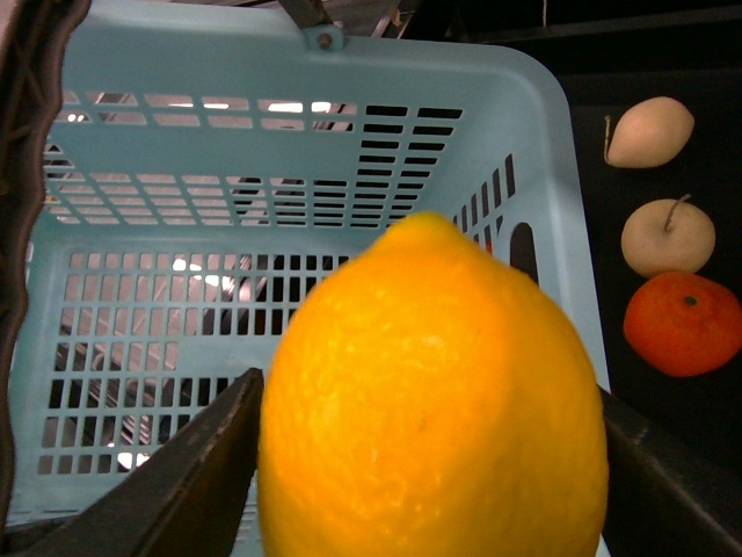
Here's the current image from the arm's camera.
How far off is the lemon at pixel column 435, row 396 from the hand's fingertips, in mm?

36 mm

